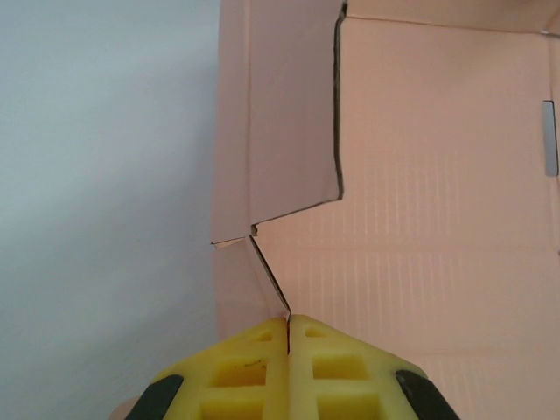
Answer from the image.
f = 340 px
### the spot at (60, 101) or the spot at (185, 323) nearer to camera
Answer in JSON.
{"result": "spot at (185, 323)"}

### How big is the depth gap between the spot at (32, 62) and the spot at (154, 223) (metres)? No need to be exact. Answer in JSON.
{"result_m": 0.06}

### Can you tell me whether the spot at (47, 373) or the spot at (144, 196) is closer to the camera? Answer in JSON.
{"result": "spot at (47, 373)"}

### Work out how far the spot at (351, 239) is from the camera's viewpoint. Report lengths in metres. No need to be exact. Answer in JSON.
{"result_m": 0.16}

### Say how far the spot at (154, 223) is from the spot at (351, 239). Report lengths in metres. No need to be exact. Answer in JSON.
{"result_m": 0.10}

